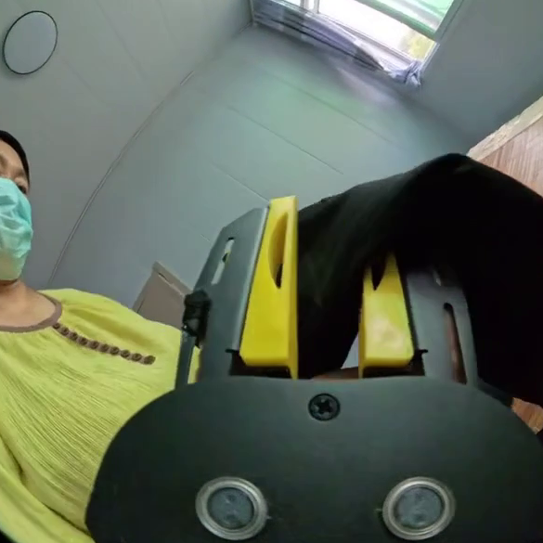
Pixel x=463, y=72 sits 5 ft from the camera.
From the camera's viewpoint, the closer of pixel x=437, y=98 and pixel x=156, y=122 is pixel x=437, y=98.
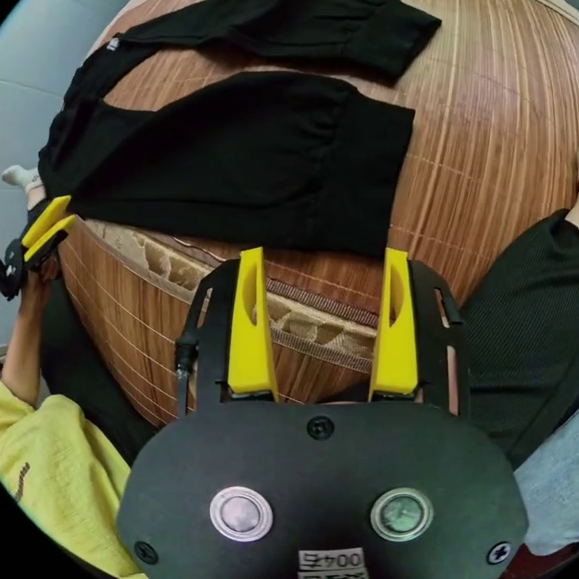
From the camera's viewpoint, the closer of pixel x=149, y=211 and pixel x=295, y=214 is pixel x=295, y=214.
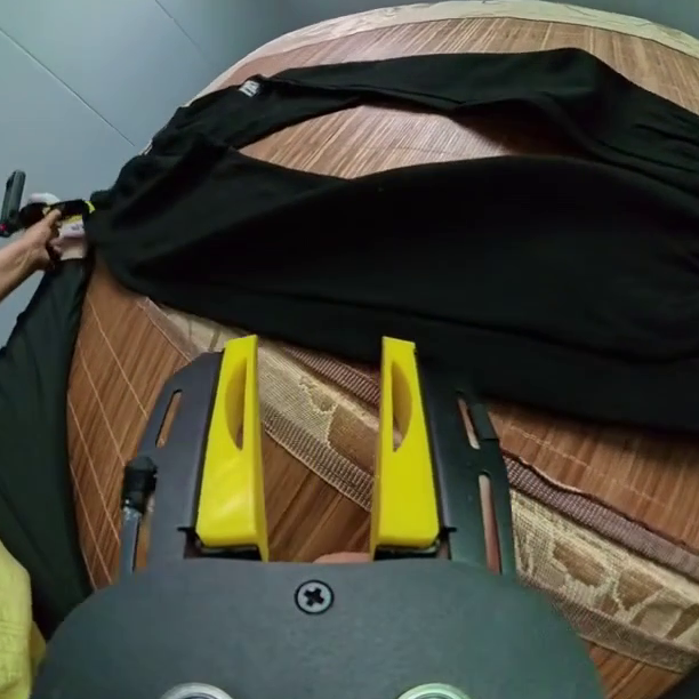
From the camera's viewpoint, the closer of pixel x=316, y=541 and pixel x=226, y=607 is pixel x=226, y=607.
